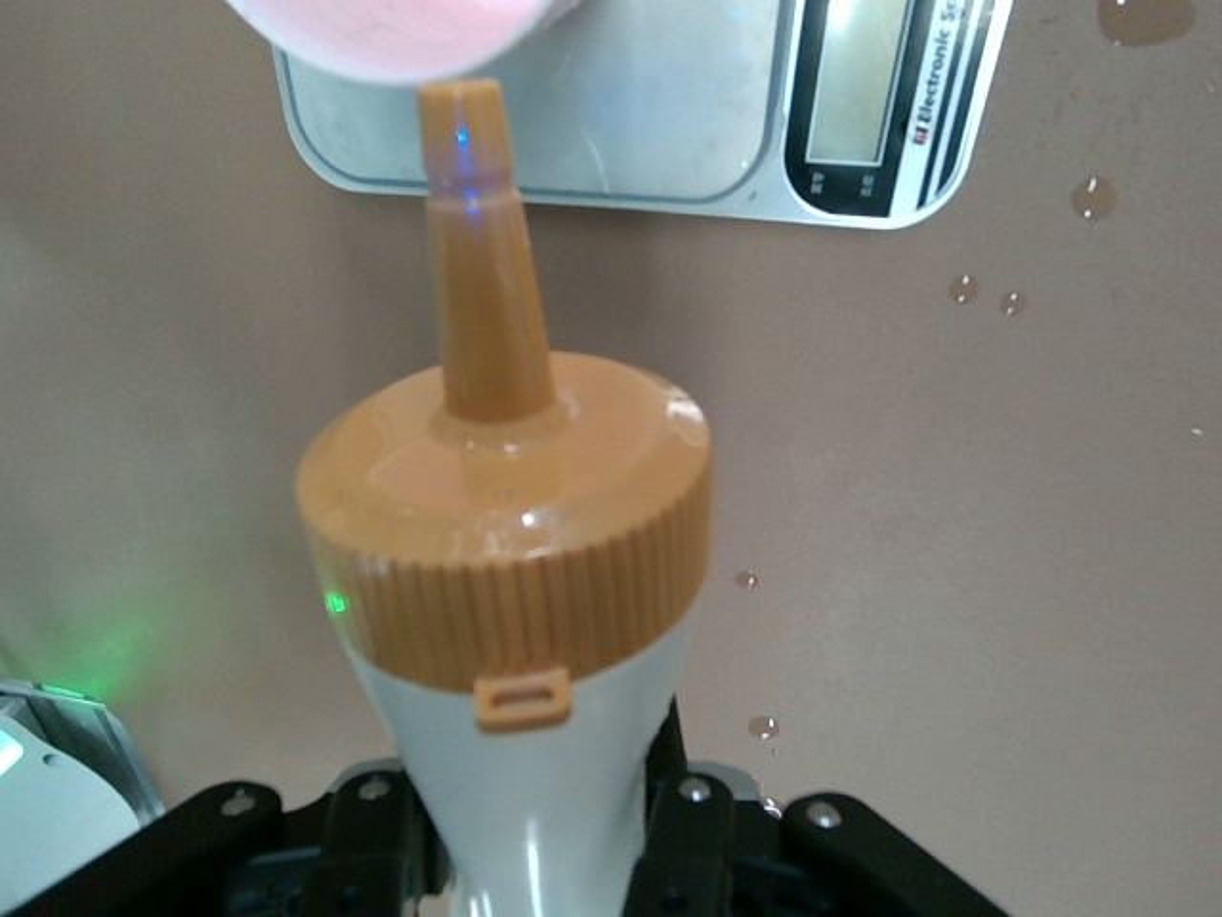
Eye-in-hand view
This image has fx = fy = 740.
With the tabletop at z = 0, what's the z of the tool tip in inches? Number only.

6.0

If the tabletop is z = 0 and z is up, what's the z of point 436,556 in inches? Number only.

8.1

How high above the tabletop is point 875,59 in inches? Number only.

0.8

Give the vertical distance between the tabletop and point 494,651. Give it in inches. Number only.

8.2

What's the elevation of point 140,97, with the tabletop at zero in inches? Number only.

0.0

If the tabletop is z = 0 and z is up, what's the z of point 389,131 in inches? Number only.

1.4

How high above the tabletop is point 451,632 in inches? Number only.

8.2

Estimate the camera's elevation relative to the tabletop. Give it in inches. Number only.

10.1

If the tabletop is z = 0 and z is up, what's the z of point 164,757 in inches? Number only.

0.0

